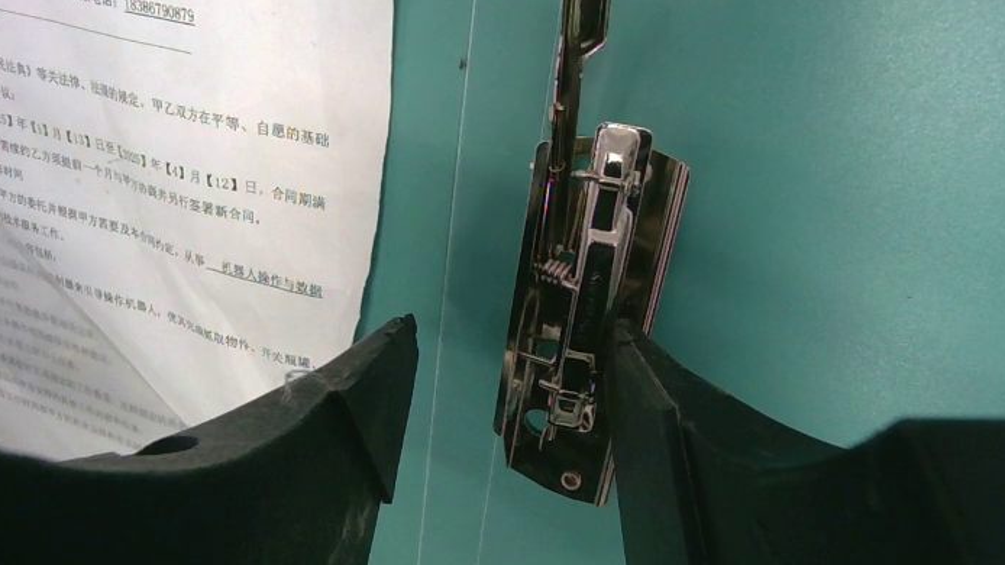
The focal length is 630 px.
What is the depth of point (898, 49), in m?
0.122
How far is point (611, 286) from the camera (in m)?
0.138
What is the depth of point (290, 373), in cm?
19.7
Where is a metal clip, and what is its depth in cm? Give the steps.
Location: (607, 187)
Opposite edges: (525, 225), (671, 251)
Span in pixels = sqrt((671 - 525)^2 + (251 - 225)^2) = 148 px
Physical span ≈ 3.3 cm
Distance = focal length * physical span / span in pixels = 630 * 3.3 / 148 = 14.0 cm
